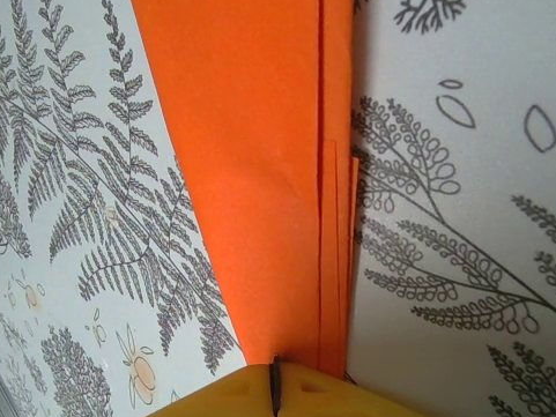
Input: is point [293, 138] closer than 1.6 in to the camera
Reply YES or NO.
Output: NO.
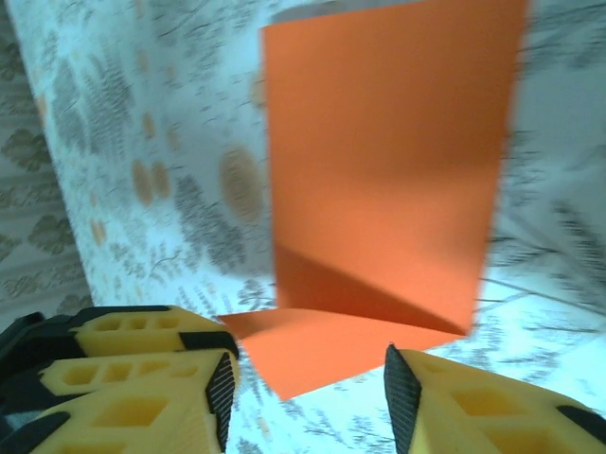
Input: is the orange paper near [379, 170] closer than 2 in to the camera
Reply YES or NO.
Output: NO.
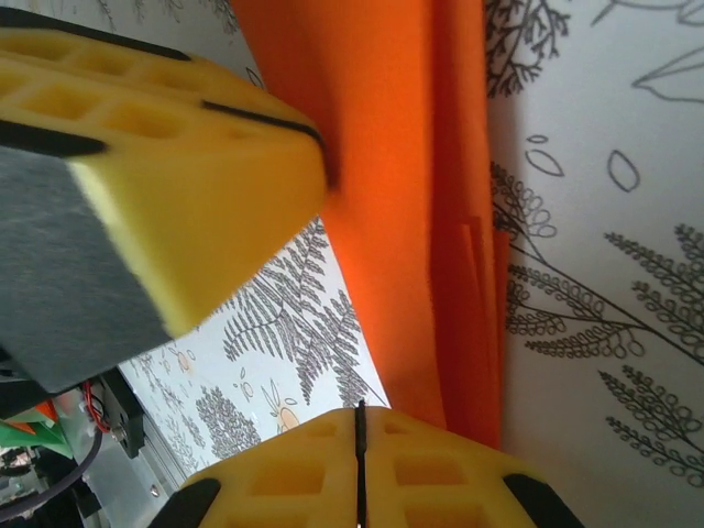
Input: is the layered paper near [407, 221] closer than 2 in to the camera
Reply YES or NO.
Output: NO.
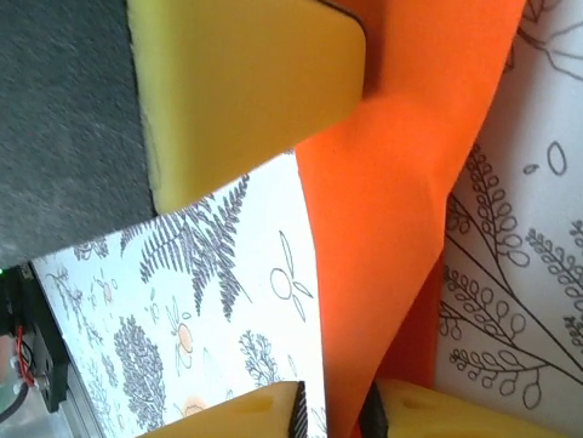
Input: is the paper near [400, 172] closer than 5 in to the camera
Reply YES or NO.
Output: YES.
